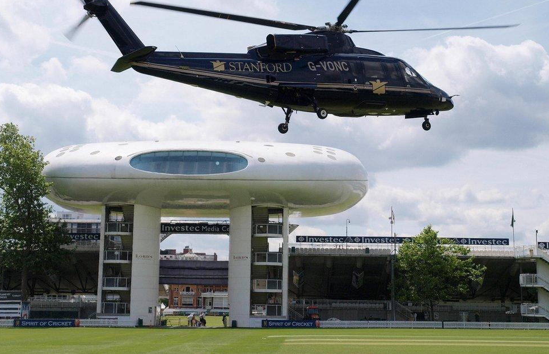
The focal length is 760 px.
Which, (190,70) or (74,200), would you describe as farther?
(74,200)

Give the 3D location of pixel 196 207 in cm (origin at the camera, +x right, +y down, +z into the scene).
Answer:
(-816, 315, 7981)

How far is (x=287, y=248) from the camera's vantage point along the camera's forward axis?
76.8 metres

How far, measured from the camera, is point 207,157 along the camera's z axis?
71.9 metres

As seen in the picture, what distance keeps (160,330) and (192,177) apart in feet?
51.6

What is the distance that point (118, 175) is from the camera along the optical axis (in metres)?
70.8

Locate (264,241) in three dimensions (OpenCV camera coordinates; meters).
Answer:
(-1.07, 6.60, 77.81)

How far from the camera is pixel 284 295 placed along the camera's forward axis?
2923 inches

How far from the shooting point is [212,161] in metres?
71.7

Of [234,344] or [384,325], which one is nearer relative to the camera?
[234,344]

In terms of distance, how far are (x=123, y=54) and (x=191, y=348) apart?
14535mm

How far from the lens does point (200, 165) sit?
7162cm

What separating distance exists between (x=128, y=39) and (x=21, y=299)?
45.3 metres

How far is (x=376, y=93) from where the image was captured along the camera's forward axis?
113 ft

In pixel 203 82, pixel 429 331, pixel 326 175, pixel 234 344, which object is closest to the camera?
pixel 203 82

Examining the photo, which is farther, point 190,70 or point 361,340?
point 361,340

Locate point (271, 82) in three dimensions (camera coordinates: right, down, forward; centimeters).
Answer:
(-11, -404, 3272)

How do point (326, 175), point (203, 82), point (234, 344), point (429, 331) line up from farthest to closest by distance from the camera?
point (326, 175) → point (429, 331) → point (234, 344) → point (203, 82)

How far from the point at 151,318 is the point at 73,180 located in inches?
607

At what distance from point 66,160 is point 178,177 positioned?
11.5 m

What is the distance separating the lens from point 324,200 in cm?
7482

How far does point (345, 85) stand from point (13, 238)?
5064cm

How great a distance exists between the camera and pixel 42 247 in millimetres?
75860
